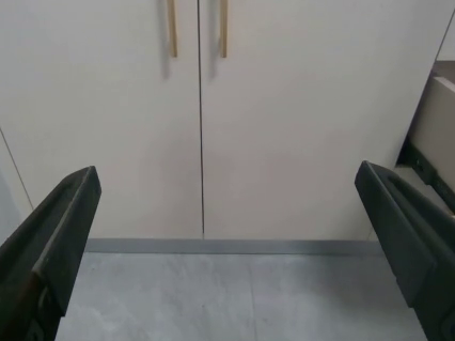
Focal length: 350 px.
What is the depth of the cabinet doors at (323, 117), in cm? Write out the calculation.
Real size ≈ 40.0 cm
Edge pixels: (202, 117), (411, 117)
Size in the image = 411 - 202 = 209 px
Distance = focal length * real size / size in the image = 350 * 40.0 / 209 = 67.0 cm
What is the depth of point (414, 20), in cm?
55.5
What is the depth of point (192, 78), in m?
0.624
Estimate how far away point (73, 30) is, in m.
0.577
